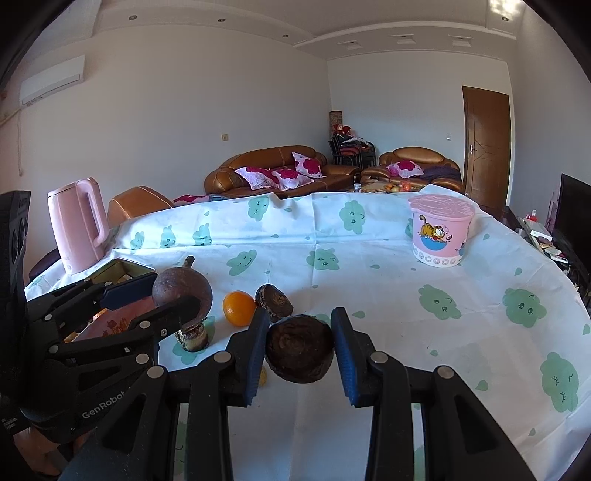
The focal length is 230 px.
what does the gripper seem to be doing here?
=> it seems to be picking up a round, dark brown, wrinkled object over the table.
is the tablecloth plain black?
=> no, it's white with green clouds
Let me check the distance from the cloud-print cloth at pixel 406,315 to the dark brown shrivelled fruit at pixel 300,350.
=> Approx. 158 millimetres.
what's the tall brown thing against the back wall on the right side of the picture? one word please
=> door
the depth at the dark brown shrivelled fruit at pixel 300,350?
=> Approx. 104 millimetres.
